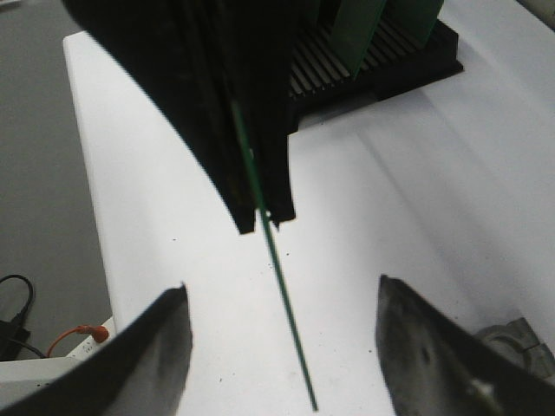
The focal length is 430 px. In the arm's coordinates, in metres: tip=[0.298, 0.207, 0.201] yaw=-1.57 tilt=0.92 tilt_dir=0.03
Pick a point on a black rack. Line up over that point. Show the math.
Black rack: at (397, 65)
Spot straight below the gripper: (297, 406)
Error right in the image ≈ 0.103 m
Error up in the image ≈ 0.277 m
Image right, in the arm's axes = (cos(yaw), sin(yaw)) = (cos(-1.57), sin(-1.57)) = (0.001, -1.000)
Image up, in the arm's axes = (-sin(yaw), cos(yaw)) = (1.000, 0.001)
Move = error right * image right + error up * image up = 0.103 * (0.001, -1.000) + 0.277 * (1.000, 0.001) = (0.277, -0.103) m
New position = tip + move = (0.298, 0.207) + (0.277, -0.103) = (0.575, 0.104) m
Length of the move = sqrt(0.277^2 + (-0.103)^2) = 0.296 m
Already lined up (within 0.02 m)? 0.296 >= 0.02, so no
